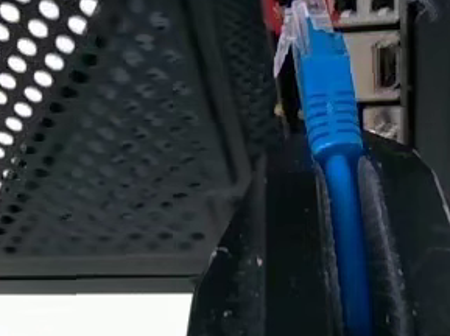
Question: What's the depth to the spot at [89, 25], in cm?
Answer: 15 centimeters

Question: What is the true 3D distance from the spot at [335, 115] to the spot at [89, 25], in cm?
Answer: 9 centimeters

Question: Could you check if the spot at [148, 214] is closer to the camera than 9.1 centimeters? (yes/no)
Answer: no

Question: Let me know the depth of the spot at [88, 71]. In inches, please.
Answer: 6 inches

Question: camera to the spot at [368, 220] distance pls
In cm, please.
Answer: 7 centimeters

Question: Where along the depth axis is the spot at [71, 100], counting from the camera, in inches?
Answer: 7 inches

